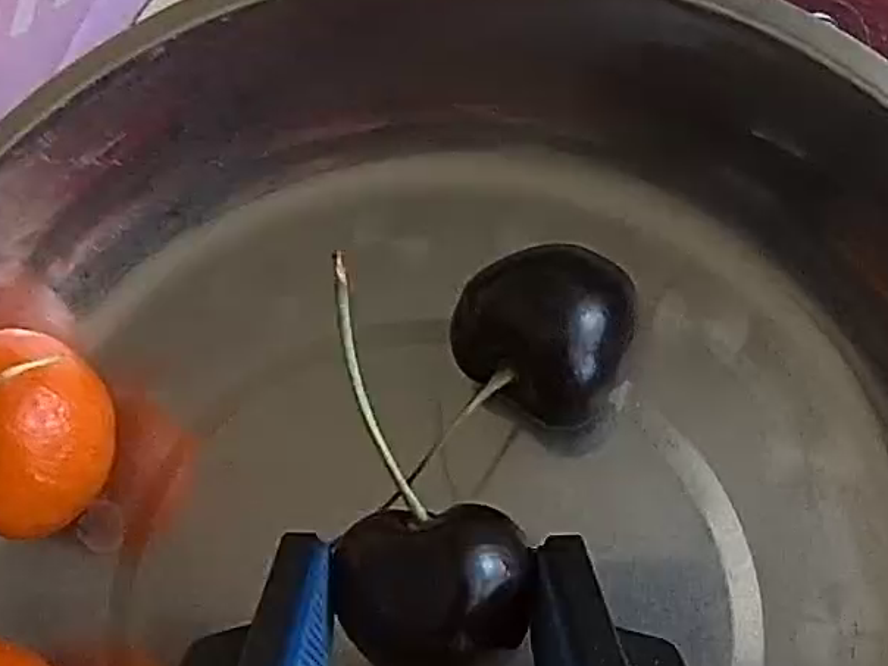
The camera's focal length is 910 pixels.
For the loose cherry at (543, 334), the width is 3 centimeters.
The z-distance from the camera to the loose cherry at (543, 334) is 13 centimeters.
